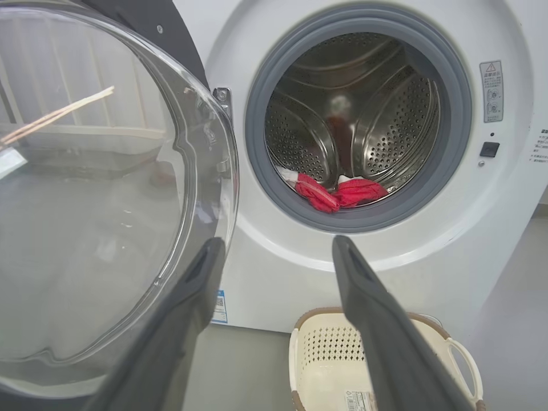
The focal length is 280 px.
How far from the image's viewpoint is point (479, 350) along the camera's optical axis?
0.600m

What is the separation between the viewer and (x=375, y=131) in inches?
26.28

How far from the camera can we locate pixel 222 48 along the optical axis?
0.373 meters

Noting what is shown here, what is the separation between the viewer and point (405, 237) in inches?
18.65

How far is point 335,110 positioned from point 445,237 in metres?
0.376

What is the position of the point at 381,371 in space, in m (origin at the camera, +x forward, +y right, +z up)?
(0.062, 0.024, -0.037)

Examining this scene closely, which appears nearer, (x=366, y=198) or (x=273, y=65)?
(x=273, y=65)

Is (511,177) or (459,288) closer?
(511,177)

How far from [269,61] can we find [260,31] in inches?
1.54

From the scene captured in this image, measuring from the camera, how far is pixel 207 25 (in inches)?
13.76

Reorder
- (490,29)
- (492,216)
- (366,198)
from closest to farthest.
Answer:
1. (490,29)
2. (492,216)
3. (366,198)

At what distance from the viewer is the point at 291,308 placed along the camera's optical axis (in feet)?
1.884

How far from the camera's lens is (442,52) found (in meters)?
0.339

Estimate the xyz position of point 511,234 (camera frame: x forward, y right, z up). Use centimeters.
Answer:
(42.3, 37.2, -4.6)

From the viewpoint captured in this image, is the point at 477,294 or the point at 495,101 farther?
the point at 477,294

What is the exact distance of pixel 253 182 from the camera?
1.542 feet

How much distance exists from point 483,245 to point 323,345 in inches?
13.48

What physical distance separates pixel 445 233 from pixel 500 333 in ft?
1.334

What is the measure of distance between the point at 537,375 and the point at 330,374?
433mm

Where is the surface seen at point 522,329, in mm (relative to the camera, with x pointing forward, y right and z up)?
(648, 599, -301)

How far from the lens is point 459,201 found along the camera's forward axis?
429 millimetres

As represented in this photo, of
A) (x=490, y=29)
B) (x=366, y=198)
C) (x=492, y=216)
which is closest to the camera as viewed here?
(x=490, y=29)

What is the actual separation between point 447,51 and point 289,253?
387mm
